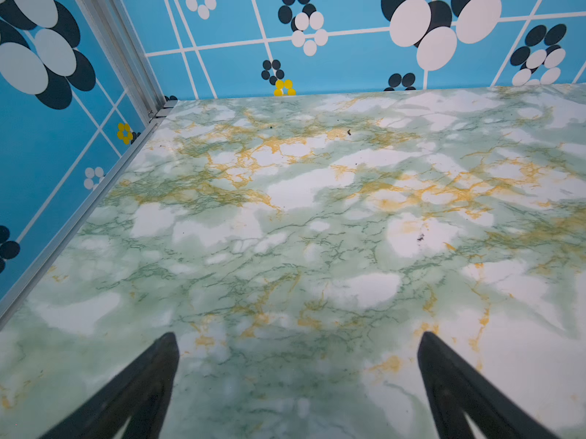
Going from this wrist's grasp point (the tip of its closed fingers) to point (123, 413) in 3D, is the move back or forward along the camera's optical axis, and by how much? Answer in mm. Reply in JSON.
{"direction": "back", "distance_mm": 25}

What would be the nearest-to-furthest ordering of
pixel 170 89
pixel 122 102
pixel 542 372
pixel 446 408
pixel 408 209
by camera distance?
pixel 446 408 < pixel 542 372 < pixel 408 209 < pixel 122 102 < pixel 170 89

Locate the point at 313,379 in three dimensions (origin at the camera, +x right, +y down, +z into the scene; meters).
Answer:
(0.013, 0.090, 0.156)

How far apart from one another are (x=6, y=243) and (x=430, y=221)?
0.417 metres

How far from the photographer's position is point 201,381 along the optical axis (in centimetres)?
16.1

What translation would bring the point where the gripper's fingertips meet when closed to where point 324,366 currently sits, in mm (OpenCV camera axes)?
(19, 40, 62)

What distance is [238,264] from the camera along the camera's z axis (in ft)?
0.680

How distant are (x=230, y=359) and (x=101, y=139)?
36.3 cm

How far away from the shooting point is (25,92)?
264mm

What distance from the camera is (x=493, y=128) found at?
0.933ft

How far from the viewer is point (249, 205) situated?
24.6 cm

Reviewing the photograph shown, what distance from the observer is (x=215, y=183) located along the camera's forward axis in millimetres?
270

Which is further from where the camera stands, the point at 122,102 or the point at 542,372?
the point at 122,102

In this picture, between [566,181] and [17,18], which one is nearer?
[566,181]

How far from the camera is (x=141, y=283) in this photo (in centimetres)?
20.5

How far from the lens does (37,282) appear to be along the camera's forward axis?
212 mm

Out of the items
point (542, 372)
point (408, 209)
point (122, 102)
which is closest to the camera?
point (542, 372)

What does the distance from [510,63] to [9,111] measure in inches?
25.51

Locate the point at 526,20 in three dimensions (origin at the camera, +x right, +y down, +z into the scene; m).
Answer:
(0.327, -0.261, 0.321)

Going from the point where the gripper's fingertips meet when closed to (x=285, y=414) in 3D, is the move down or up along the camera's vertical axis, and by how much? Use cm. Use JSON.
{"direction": "down", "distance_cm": 5.9}

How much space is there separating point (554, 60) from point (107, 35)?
666 millimetres

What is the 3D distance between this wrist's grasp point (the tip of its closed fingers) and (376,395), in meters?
0.086

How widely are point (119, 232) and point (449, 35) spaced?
1.594ft

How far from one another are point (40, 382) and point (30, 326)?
0.149 ft

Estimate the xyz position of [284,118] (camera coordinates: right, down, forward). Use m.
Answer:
(-0.012, -0.134, 0.338)

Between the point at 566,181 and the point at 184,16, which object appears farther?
the point at 184,16

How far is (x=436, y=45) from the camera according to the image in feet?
1.150
